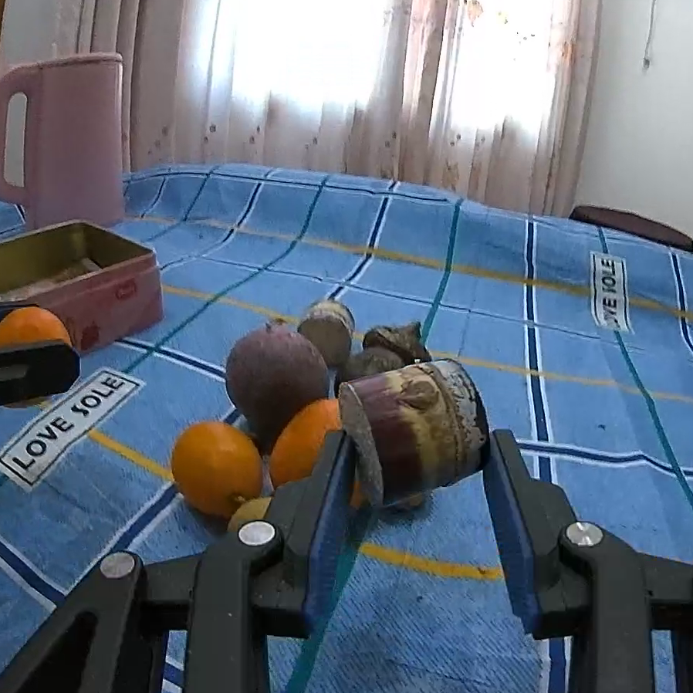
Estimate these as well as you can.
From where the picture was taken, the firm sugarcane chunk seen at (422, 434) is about 10.7 centimeters away.
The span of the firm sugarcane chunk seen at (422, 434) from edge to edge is 3.2 centimeters.
